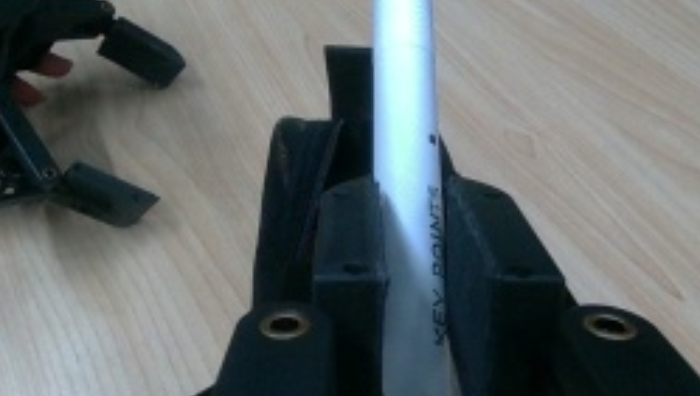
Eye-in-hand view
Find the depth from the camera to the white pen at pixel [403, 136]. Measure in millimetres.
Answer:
115mm.
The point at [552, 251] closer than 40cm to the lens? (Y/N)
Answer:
Y.
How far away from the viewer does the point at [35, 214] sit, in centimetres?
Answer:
28.6cm.
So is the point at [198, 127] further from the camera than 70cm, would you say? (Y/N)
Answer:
N.
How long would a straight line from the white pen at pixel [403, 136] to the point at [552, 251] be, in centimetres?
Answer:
17.4cm.
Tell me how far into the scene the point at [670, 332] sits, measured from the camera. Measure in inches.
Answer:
9.5in.
